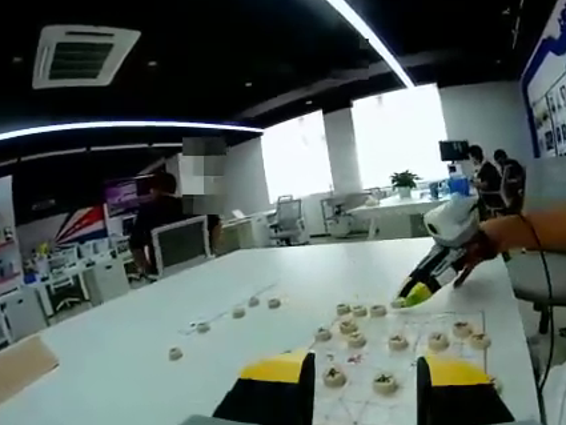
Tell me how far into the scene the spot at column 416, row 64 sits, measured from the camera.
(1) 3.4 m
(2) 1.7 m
1
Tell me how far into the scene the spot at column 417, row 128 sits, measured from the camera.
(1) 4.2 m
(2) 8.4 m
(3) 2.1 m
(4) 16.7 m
1
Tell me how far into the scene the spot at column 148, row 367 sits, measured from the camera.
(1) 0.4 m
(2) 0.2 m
1
